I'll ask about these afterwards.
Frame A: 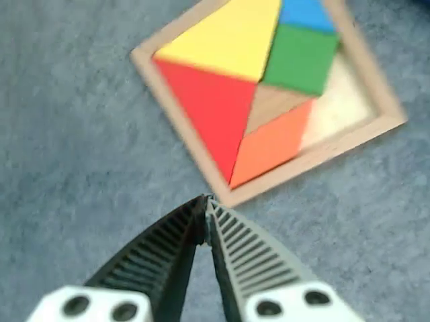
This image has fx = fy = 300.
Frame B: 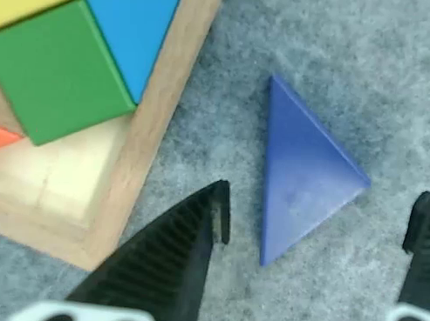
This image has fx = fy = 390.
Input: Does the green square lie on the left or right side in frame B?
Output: left
